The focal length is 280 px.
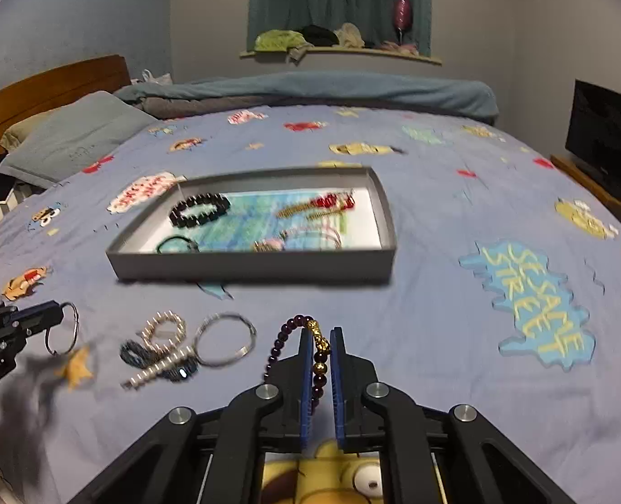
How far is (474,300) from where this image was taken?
0.21 meters

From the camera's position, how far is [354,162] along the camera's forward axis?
0.48 meters

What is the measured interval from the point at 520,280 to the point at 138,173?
2.377 feet

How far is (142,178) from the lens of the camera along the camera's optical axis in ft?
1.68

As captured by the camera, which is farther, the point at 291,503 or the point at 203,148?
the point at 203,148

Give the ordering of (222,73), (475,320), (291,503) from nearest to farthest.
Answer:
(291,503) → (475,320) → (222,73)

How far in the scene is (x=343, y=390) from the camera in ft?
0.24

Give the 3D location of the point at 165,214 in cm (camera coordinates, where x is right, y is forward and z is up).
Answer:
(-20.9, 36.2, 5.6)

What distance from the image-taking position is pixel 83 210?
422 mm

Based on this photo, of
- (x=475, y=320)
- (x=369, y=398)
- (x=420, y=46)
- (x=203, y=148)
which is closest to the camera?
(x=369, y=398)

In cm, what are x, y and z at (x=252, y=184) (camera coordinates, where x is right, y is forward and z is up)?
(-8.4, 38.9, 9.8)

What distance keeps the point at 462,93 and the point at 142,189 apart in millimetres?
1190

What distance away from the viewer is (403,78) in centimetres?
99.2

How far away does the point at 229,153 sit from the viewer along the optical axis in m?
0.58

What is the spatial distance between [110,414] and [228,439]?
0.17 meters

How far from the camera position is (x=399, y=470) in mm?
41

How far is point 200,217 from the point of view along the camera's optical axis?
1.097 ft

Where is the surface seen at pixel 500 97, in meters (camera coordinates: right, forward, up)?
(1.602, 1.706, 1.364)

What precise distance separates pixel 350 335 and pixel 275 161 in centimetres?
40.1

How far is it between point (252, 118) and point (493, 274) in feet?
2.93

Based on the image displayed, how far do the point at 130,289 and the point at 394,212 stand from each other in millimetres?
312

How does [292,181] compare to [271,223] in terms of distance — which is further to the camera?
[292,181]

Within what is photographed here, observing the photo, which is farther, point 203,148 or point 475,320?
point 203,148
